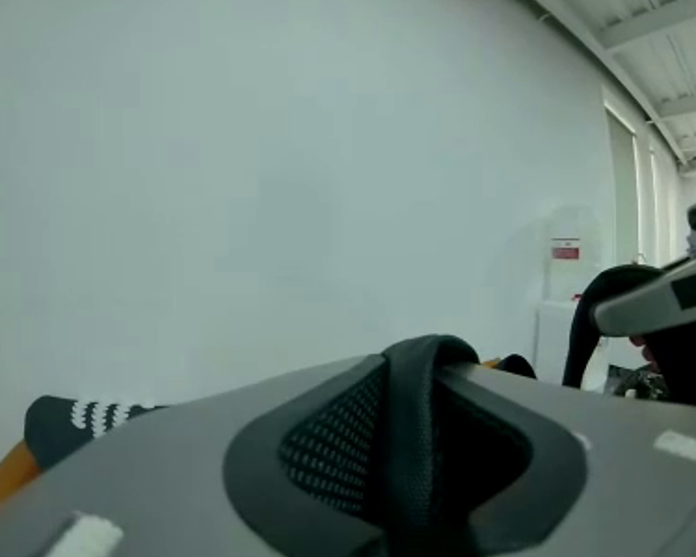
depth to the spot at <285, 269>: 88.3 centimeters
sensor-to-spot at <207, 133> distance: 75.2 centimeters
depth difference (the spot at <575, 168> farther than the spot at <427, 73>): 45.6 centimeters
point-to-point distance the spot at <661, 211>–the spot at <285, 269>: 538.3 centimeters
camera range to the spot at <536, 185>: 126.2 centimeters
